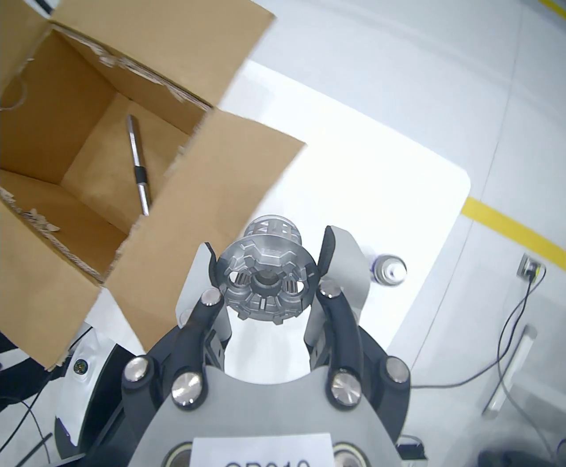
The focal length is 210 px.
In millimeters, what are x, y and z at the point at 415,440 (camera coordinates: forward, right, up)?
(832, 599, -835)

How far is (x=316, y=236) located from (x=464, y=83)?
4.232 feet

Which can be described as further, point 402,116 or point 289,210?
point 402,116

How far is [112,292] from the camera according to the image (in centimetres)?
22.3

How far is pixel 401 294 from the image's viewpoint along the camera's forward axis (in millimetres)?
370

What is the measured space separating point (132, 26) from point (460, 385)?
1.433 m

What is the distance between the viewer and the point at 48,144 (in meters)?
0.350

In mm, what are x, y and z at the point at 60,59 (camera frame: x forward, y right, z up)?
(290, -325, 279)

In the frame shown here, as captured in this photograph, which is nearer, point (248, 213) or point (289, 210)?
point (248, 213)

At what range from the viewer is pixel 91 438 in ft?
2.181

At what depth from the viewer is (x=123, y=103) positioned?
0.399m

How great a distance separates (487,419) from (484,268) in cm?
66.8

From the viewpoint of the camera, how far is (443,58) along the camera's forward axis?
0.943 metres

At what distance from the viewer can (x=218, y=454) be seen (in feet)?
0.163

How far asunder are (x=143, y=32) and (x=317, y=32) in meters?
1.149

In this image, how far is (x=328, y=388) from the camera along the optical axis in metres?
0.060

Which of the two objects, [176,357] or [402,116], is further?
[402,116]

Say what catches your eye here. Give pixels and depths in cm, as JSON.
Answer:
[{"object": "metal hub", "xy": [265, 288], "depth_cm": 11.9}, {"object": "small white-capped bottle", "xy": [389, 269], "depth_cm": 26.7}]
